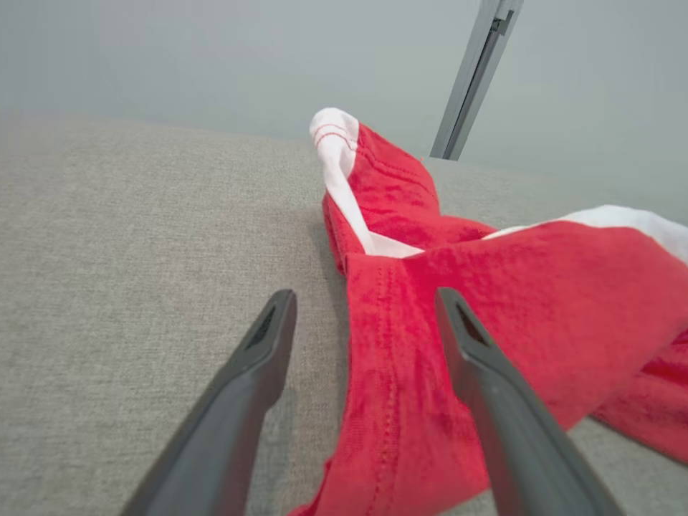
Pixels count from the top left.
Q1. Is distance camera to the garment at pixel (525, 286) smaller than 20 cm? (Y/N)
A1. Y

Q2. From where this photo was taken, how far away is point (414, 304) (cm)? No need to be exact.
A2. approx. 13 cm

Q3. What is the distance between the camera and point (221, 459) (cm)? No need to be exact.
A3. approx. 6 cm

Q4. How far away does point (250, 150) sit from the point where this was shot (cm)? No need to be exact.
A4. approx. 30 cm

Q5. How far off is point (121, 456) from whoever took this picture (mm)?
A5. approx. 112 mm

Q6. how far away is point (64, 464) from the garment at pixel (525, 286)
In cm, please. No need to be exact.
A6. approx. 17 cm

